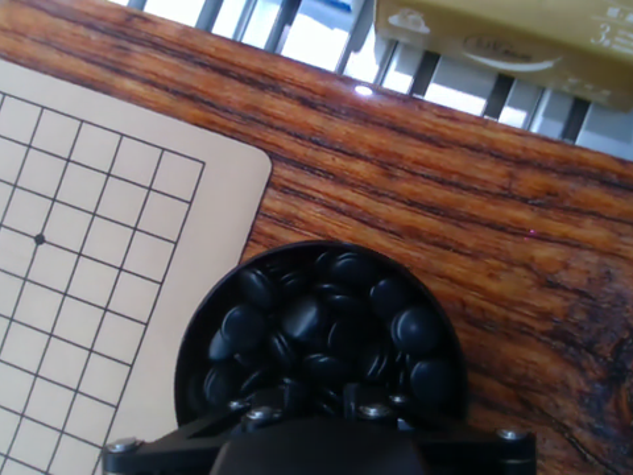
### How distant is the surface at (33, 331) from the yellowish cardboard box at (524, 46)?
Approx. 28.5 cm

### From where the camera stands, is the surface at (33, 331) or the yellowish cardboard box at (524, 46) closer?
The yellowish cardboard box at (524, 46)

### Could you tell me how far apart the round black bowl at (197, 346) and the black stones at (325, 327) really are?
Approx. 5.8 cm

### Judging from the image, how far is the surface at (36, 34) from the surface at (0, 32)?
Approx. 2.1 cm

